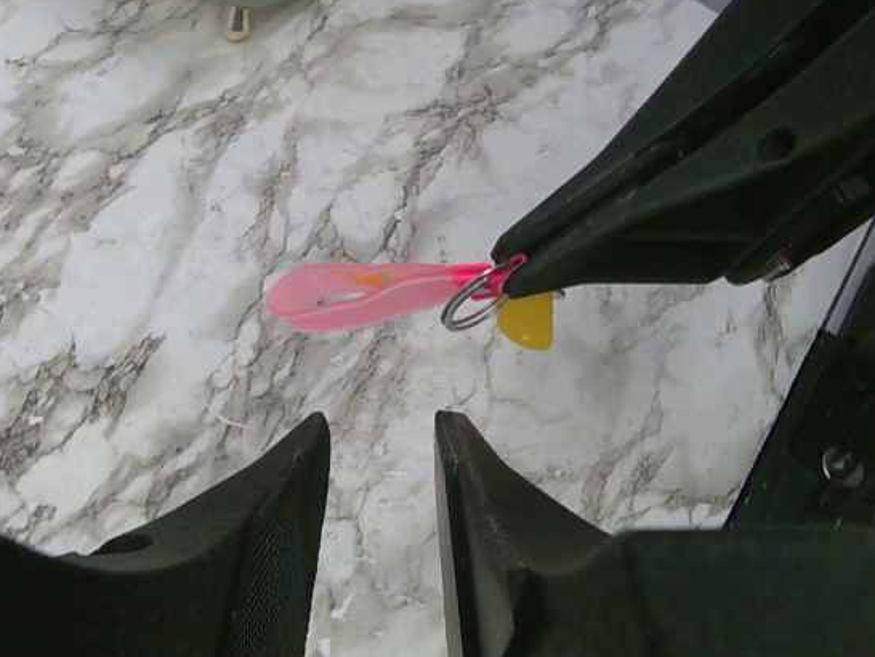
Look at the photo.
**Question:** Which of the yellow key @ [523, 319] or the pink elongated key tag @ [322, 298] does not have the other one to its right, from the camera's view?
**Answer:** The yellow key

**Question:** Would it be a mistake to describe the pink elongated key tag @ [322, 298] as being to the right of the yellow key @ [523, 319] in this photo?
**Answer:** Yes

